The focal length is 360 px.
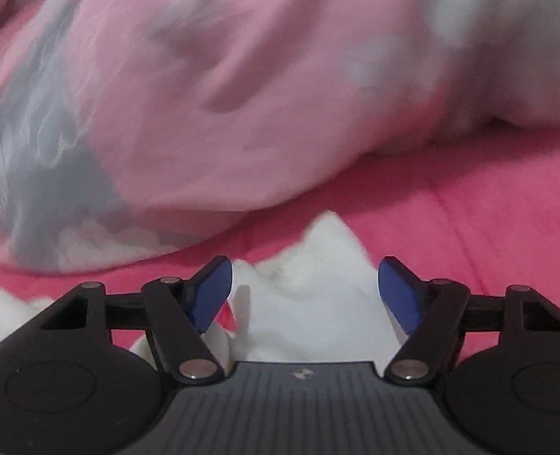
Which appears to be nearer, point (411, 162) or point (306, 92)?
point (306, 92)

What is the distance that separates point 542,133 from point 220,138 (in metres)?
0.215

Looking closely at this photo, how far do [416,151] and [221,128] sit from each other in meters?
0.126

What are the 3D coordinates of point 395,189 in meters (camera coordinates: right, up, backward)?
(0.064, 0.020, -0.192)

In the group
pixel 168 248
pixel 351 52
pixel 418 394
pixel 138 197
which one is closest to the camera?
pixel 418 394

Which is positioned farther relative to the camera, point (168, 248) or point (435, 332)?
point (168, 248)

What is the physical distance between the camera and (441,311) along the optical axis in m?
0.076

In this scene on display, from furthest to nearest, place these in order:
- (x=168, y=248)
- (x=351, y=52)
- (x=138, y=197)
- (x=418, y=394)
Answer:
(x=168, y=248) → (x=138, y=197) → (x=351, y=52) → (x=418, y=394)

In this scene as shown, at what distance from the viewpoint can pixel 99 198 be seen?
15.7 cm

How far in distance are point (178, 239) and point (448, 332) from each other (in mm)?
145

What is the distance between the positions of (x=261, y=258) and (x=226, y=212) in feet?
0.095

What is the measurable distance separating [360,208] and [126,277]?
13.5cm

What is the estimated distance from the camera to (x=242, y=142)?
14.7 centimetres

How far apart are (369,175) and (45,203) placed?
18.2 centimetres

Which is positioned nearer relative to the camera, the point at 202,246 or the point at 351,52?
the point at 351,52

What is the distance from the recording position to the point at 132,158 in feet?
0.478

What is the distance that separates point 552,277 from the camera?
137 mm

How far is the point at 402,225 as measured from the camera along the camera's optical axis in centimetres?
17.6

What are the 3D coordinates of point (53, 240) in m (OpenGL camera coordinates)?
(-0.128, -0.011, -0.175)

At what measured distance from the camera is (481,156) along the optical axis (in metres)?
0.194

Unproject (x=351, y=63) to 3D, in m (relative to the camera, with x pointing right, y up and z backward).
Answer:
(0.027, 0.062, -0.126)

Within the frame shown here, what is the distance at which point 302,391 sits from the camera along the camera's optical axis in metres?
0.057

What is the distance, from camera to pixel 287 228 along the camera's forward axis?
7.43 inches
